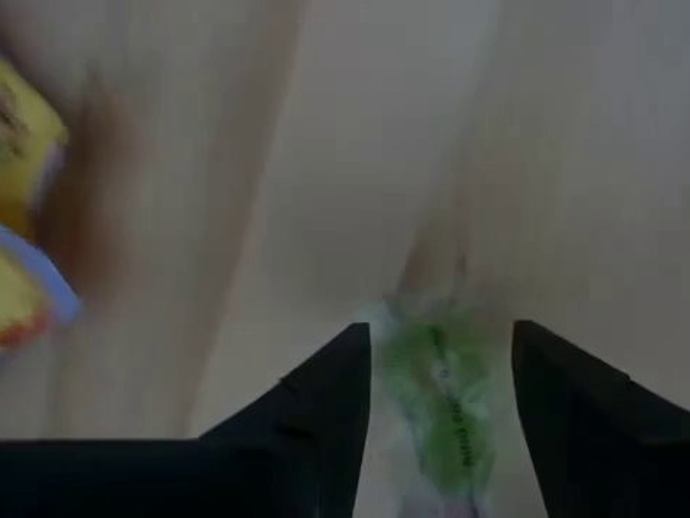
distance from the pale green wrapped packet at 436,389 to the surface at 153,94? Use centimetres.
10.1 centimeters.
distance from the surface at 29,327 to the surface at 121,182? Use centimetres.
4.2 centimeters.
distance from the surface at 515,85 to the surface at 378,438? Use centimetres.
9.4 centimeters.
